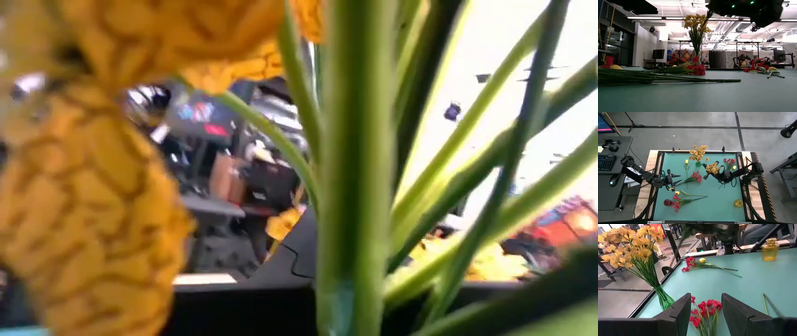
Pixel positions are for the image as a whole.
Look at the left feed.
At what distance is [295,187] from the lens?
253.9 centimetres

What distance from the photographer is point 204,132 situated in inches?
40.52

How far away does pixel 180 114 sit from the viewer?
1.133 m

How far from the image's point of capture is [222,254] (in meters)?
3.303

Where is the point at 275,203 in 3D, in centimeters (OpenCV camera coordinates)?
(-22.8, 28.8, 244.6)

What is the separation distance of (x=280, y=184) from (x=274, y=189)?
6.1 cm

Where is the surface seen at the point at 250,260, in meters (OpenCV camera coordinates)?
(-0.601, 1.022, 3.340)

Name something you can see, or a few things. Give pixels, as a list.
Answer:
- blooms (103, 186)

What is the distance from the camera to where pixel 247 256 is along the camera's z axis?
132.70 inches

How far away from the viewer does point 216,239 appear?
3.374 meters

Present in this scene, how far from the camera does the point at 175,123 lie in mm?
1141

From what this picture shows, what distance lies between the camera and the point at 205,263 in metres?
3.072
